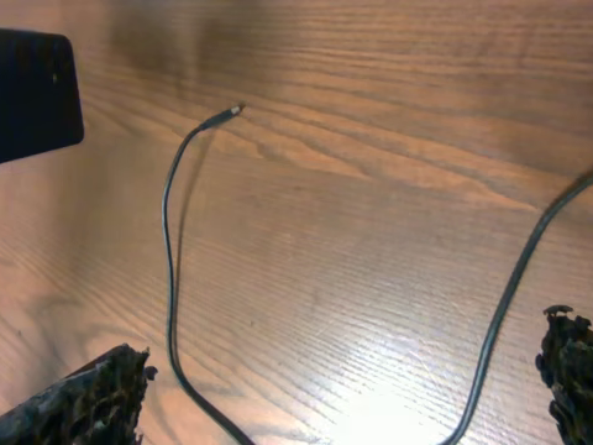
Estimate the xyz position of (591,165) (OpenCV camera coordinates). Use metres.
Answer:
(0.160, -0.031, 0.204)

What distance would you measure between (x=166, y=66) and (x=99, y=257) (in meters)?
0.20

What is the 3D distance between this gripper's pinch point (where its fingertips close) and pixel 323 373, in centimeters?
19.3

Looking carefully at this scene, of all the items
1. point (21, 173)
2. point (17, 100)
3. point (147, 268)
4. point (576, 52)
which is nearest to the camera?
point (576, 52)

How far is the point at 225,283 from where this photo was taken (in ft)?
1.08

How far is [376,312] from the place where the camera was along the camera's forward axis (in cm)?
26.0

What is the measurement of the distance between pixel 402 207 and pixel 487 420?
13.4cm

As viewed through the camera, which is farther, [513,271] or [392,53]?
[392,53]

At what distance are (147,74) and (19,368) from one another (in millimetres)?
361

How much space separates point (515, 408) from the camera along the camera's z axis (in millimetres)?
211

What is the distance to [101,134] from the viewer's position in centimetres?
44.1

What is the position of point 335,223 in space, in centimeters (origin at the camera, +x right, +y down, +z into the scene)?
(2.8, 0.0, 28.2)

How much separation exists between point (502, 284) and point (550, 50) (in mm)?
139

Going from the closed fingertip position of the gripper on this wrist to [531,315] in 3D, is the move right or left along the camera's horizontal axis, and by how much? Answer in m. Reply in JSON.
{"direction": "right", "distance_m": 0.123}

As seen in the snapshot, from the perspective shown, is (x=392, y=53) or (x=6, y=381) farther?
(x=6, y=381)

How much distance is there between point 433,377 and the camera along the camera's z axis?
0.24 metres

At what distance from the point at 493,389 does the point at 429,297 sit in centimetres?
6.2

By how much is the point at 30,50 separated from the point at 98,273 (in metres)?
0.23

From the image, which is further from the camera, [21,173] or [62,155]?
[21,173]

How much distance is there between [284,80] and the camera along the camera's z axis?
0.32m

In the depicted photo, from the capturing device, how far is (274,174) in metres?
0.31

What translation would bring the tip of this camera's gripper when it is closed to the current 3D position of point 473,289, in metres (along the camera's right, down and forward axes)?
(0.098, 0.005, 0.134)

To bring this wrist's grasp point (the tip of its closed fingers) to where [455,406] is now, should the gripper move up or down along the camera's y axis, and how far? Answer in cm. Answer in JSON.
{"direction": "down", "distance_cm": 7.3}

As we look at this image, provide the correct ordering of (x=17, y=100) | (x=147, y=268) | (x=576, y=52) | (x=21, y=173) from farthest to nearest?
(x=21, y=173)
(x=147, y=268)
(x=17, y=100)
(x=576, y=52)

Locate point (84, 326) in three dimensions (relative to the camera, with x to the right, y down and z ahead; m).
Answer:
(-0.213, 0.106, 0.421)

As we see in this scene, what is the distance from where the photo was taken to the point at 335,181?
286mm

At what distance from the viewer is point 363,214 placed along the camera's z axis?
10.68 inches
